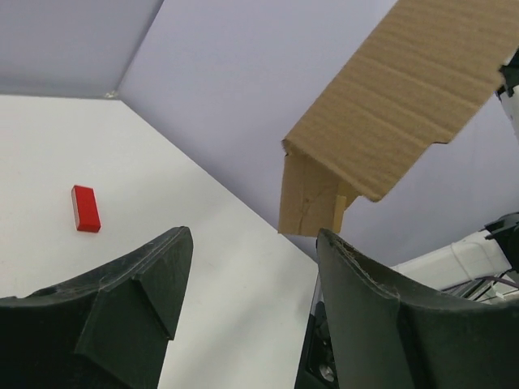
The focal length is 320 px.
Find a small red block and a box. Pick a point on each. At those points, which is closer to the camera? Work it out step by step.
Small red block: pixel (85, 208), depth ≈ 46.1 cm
Box: pixel (388, 97), depth ≈ 11.3 cm
Depths: 11.3 < 46.1
Closer to the camera: box
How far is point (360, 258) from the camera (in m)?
0.101
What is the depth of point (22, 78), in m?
0.633
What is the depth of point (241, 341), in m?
0.468
